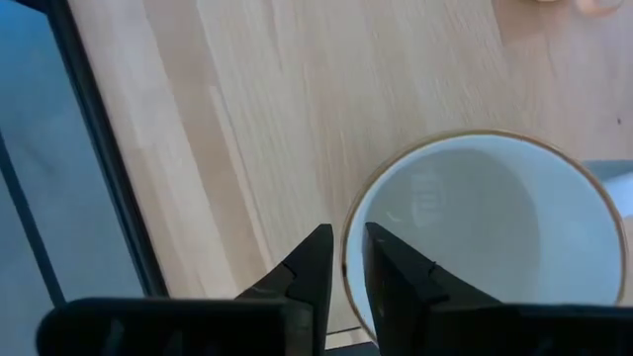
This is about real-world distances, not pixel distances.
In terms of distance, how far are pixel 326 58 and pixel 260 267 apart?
0.874ft

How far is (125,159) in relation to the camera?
1.396 feet

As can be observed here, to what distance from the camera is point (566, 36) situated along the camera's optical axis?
32.9cm

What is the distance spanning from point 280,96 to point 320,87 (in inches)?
1.96

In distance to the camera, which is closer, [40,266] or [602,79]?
[602,79]

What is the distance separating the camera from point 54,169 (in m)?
1.52

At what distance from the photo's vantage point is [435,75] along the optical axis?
35.3cm

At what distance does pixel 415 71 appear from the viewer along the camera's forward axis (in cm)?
35.6

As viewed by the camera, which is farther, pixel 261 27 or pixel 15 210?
pixel 15 210

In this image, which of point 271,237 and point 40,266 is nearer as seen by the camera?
point 271,237

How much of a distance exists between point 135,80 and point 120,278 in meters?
1.39

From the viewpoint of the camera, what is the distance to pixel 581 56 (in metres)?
0.33

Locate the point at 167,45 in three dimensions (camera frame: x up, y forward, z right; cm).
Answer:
(17.1, 40.1, -19.1)

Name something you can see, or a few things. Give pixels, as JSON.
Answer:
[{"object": "mug", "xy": [465, 218]}]

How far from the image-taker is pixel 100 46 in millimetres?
420

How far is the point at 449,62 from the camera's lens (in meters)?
0.35

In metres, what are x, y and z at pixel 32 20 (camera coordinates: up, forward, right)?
(0.752, 1.480, -1.337)

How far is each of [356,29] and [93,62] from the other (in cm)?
35.1
